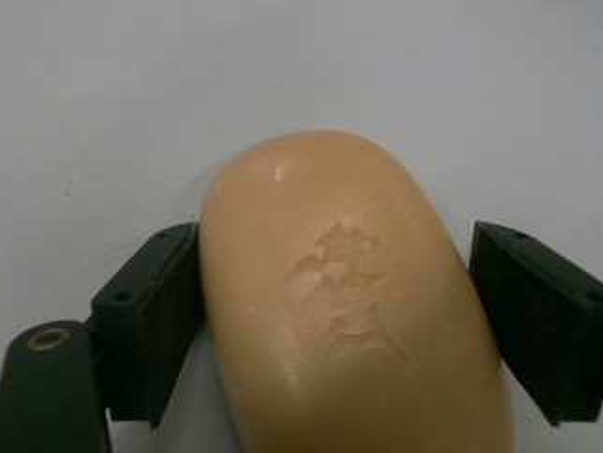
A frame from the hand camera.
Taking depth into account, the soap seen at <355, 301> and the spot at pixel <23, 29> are 5.5 in apart.
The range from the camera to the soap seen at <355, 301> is 3.1 in.
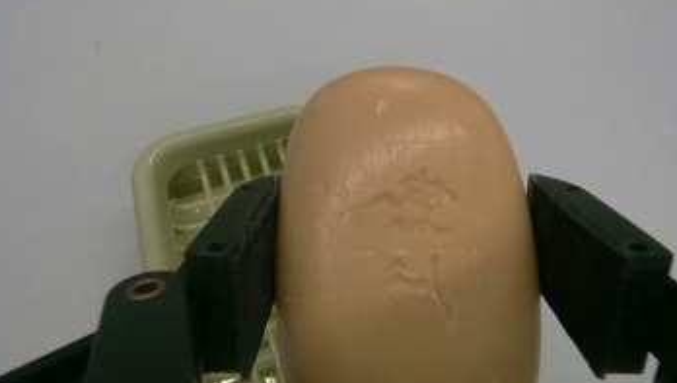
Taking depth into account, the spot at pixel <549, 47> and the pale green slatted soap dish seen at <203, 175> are 8.8 in apart.
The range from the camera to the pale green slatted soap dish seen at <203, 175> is 7.2 in.
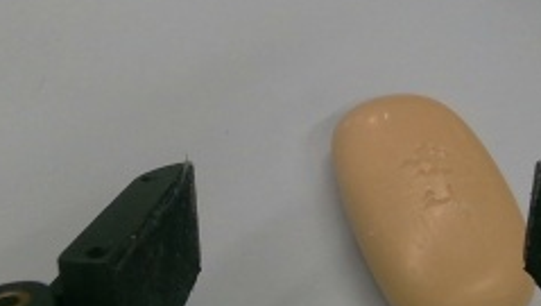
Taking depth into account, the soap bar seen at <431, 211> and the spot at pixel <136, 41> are 5.9 in apart.
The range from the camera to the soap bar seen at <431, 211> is 6.0 in.
